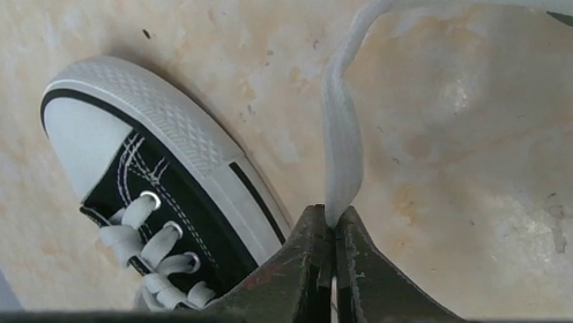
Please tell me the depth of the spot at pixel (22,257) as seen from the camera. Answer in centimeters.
About 53.2 cm from the camera.

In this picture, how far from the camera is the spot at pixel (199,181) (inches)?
8.0 in from the camera.

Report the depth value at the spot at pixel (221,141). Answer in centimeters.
Looks like 20.8 cm.

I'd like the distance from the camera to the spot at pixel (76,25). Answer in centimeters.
It's 27.1 cm away.

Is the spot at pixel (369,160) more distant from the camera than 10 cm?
Yes.

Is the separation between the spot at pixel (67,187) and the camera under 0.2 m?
No.

